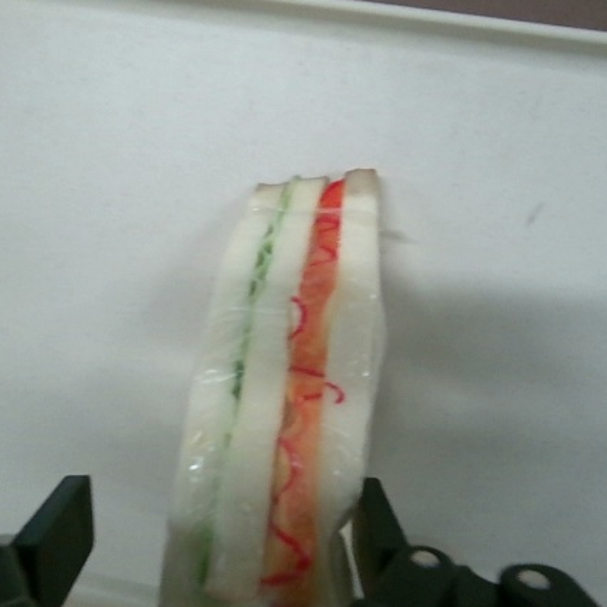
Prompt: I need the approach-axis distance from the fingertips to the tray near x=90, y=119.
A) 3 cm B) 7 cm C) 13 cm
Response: B

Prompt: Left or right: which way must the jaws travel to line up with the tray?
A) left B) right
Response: A

